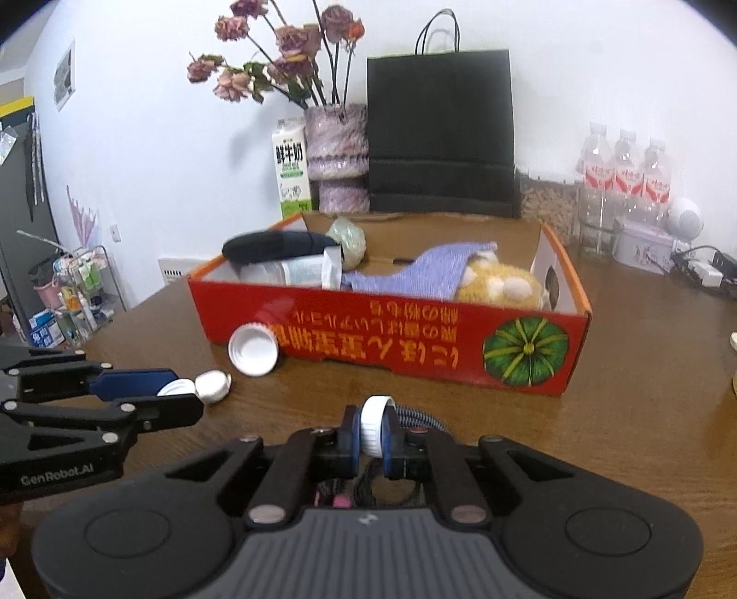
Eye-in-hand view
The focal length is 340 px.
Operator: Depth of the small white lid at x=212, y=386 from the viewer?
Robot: I'd say 24.1 cm.
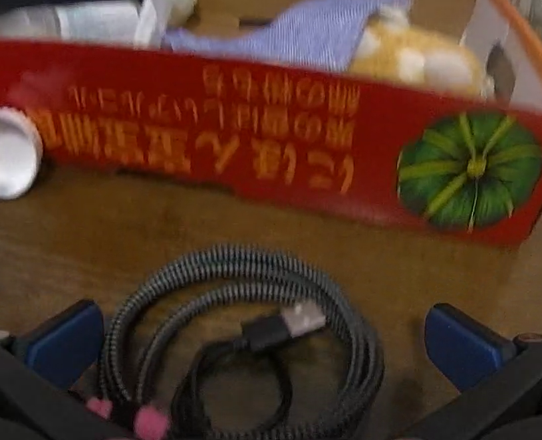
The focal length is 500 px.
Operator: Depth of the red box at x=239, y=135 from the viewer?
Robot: I'd say 19.2 cm.
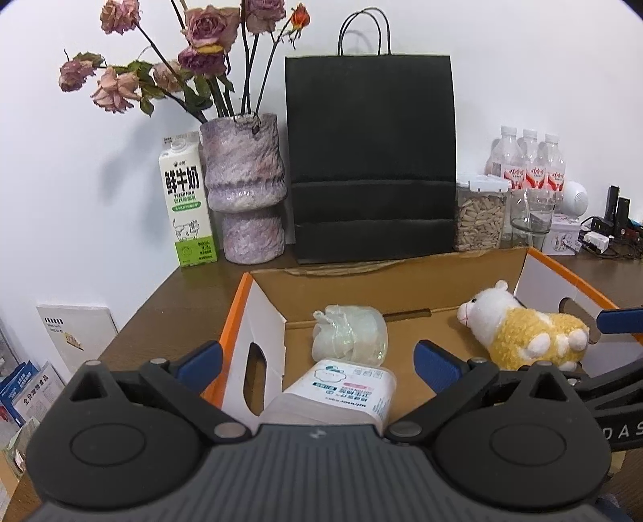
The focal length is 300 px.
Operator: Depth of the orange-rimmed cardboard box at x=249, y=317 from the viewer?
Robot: I'd say 23.9 cm.
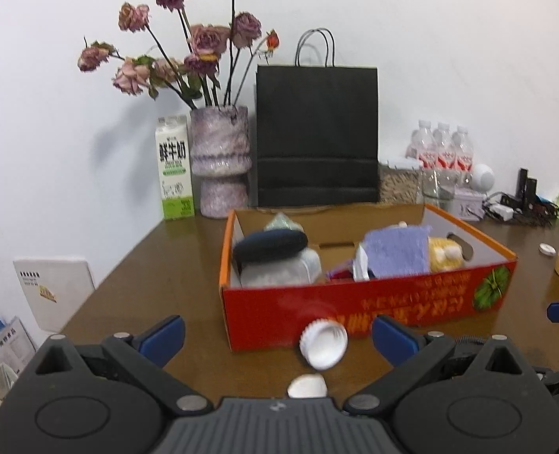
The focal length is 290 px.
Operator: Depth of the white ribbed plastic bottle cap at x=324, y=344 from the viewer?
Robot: I'd say 23.2 cm.
